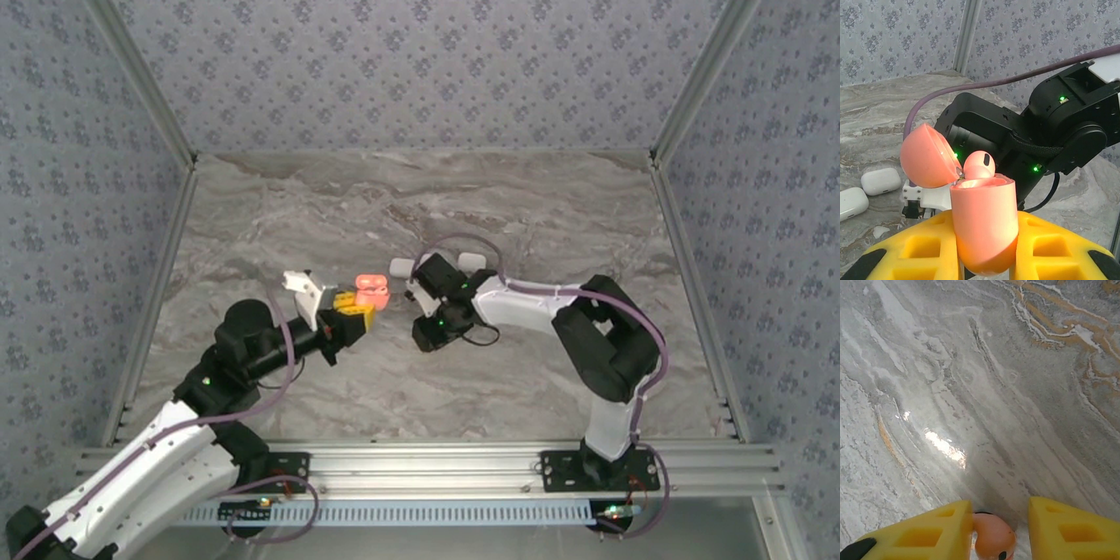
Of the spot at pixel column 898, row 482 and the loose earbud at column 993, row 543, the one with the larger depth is the spot at pixel column 898, row 482.
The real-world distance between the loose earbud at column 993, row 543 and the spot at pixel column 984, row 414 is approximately 4.5 centimeters.
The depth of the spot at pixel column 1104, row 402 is 7.9 centimeters.
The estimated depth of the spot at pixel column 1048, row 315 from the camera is 8.0 centimeters.
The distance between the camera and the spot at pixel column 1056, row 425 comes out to 8.6 centimeters.
